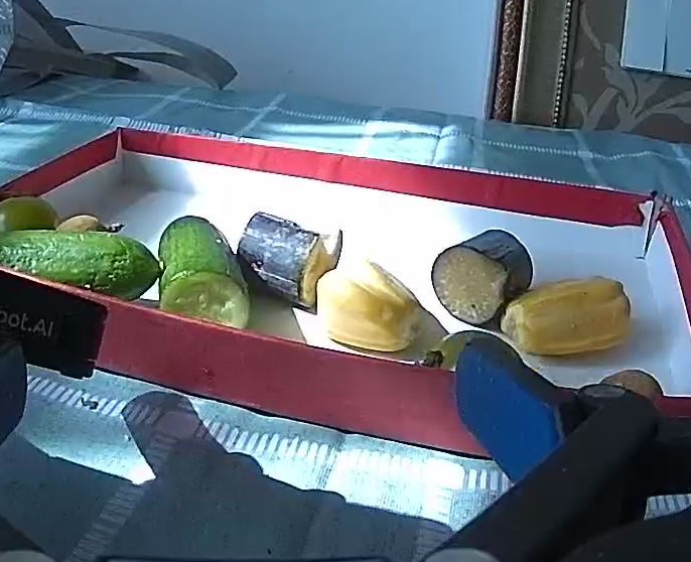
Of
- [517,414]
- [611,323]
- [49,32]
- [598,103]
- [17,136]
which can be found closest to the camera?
[517,414]

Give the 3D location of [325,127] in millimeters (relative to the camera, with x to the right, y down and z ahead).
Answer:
(-15, -123, 596)

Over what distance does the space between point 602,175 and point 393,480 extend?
0.388 m

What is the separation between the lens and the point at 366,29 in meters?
0.764

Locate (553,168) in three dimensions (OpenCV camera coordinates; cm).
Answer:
(15.8, -8.1, 55.2)

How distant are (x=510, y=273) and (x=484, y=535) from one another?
0.820 feet

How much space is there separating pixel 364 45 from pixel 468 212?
0.426 m

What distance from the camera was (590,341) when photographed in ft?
0.939

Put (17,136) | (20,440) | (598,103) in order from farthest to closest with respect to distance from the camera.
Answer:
(598,103)
(17,136)
(20,440)

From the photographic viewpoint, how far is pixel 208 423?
0.813 feet

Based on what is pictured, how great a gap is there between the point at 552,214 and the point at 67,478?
0.930ft

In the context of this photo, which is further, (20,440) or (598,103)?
(598,103)

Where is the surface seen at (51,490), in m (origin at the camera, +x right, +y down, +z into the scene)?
(-0.085, 0.065, 0.208)

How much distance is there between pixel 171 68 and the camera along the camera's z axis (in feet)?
2.256

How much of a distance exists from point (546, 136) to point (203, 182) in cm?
34.4

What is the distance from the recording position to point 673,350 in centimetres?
29.9

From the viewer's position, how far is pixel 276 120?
23.65 inches

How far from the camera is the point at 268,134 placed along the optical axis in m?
0.566

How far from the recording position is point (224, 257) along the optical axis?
290 mm

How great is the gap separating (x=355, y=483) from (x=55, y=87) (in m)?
0.549

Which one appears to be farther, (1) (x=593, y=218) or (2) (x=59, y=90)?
(2) (x=59, y=90)

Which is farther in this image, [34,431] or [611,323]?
[611,323]

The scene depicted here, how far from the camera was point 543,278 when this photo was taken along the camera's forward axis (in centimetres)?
36.3
